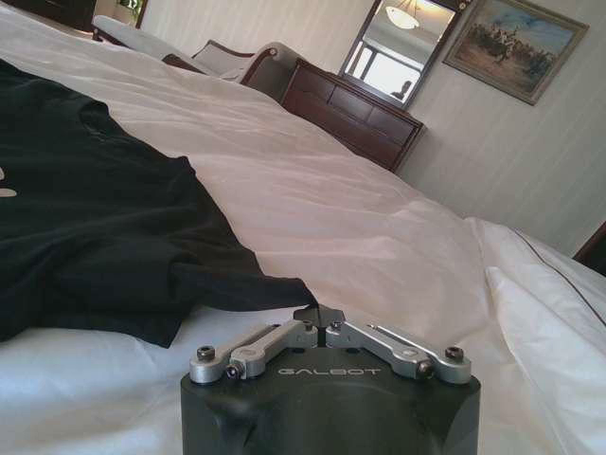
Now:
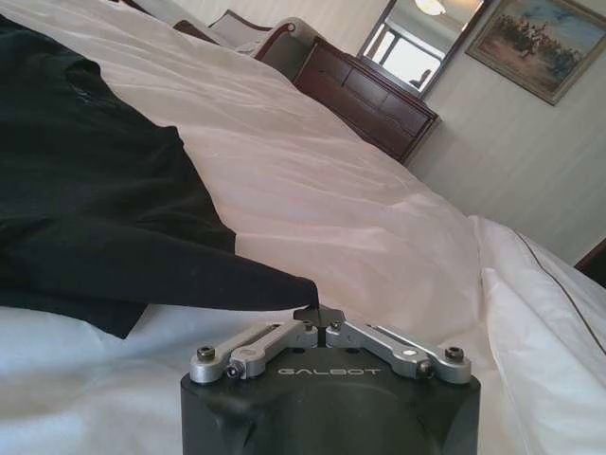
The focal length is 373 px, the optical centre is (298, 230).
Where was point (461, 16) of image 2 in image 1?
[435, 28]
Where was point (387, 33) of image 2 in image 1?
[365, 49]
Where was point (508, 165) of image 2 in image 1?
[497, 166]
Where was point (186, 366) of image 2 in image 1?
hidden
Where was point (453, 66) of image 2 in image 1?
[432, 76]
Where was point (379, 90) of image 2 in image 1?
[363, 104]
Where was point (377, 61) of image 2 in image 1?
[358, 76]
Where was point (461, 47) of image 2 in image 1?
[438, 58]
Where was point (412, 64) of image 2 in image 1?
[392, 77]
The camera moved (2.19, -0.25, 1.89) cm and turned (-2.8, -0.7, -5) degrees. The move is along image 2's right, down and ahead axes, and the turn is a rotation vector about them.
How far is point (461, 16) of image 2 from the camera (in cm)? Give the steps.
Match in image 1: (435, 28)
Lens distortion: small
Corrected for the turn = (435, 28) rotated by (2.8, 0.7, 5) degrees = (463, 16)
Shift in x = 463 - 461 = 2 px, too small to triangulate
Estimated depth ≈ 285.4 cm
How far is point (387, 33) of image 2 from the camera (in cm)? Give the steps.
Match in image 1: (365, 49)
Lens distortion: small
Corrected for the turn = (365, 49) rotated by (2.8, 0.7, 5) degrees = (388, 32)
Shift in x = 388 - 387 = 1 px, too small to triangulate
Estimated depth ≈ 309.7 cm
